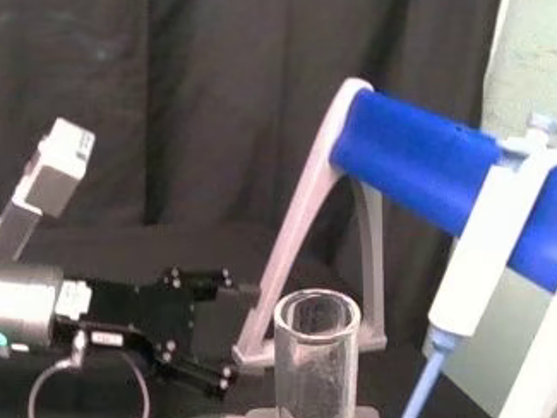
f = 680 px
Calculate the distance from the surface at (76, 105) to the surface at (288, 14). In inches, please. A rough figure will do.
About 12 inches, straight-line.
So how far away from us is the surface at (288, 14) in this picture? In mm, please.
Maybe 895 millimeters.
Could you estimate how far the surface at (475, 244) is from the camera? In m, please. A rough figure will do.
Approximately 0.41 meters.
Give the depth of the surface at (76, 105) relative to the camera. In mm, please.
841 millimeters from the camera.
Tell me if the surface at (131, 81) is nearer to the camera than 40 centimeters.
no
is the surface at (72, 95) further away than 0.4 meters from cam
yes
